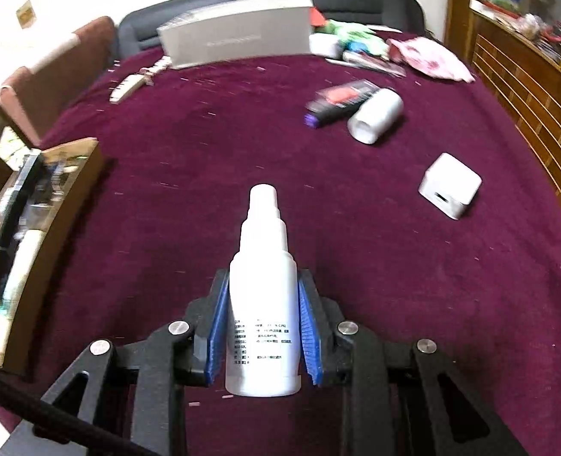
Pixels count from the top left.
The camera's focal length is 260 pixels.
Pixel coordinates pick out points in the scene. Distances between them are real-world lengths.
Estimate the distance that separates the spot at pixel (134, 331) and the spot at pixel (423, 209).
~25.8 cm
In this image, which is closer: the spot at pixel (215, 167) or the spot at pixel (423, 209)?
The spot at pixel (423, 209)
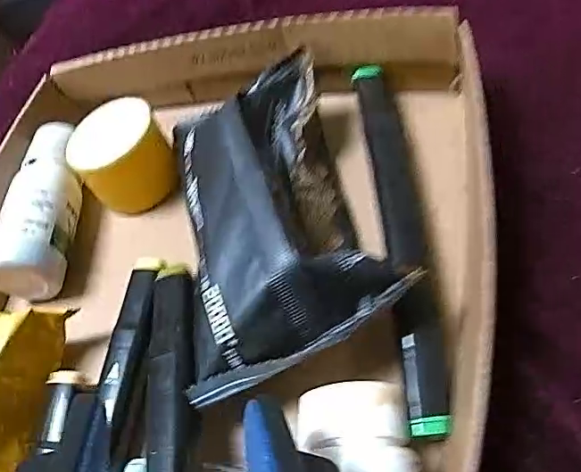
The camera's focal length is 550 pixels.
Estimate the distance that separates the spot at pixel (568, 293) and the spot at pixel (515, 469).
~5.7 cm
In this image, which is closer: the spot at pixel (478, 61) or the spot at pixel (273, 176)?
The spot at pixel (273, 176)
